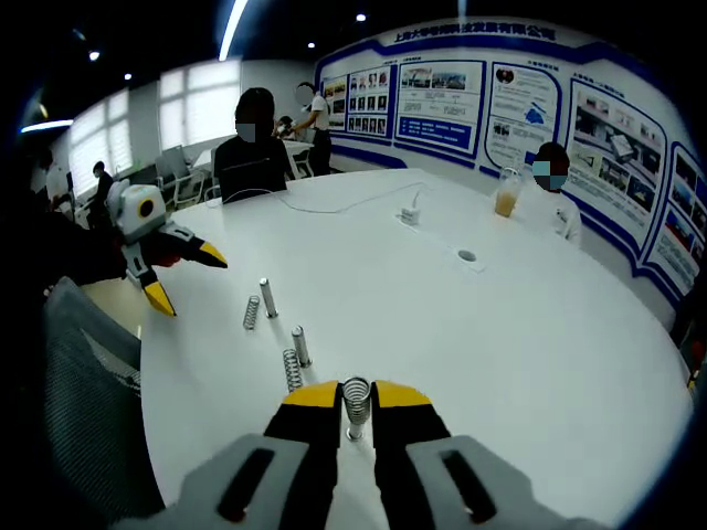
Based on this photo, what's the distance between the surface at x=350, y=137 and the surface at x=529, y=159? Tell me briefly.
roughly 279.9 centimetres
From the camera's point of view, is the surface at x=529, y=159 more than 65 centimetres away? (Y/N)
Y
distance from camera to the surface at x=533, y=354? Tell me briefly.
The camera is 24.6 centimetres from the surface at x=533, y=354.
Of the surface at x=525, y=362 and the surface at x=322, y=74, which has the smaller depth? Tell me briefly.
That's the surface at x=525, y=362.
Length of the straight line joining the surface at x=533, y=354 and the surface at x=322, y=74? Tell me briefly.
I'd say 508.2 centimetres.
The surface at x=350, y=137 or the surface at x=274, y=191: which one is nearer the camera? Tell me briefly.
The surface at x=274, y=191 is closest.
